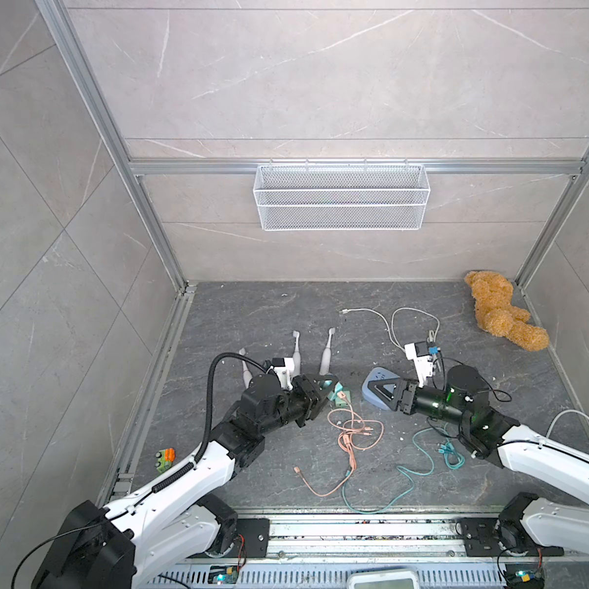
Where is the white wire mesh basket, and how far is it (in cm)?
(283, 187), 93.9 cm
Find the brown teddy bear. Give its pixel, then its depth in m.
(493, 293), 1.085 m
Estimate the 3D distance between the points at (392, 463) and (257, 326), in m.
0.56
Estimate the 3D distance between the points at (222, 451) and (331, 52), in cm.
80.8
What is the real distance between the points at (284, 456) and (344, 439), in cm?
14.9
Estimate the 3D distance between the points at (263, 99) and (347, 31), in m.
0.23
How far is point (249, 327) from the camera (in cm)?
111.5
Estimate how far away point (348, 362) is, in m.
1.03
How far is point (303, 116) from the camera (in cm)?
84.9
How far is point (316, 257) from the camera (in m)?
1.19
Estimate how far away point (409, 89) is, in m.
0.81
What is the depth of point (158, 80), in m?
0.80
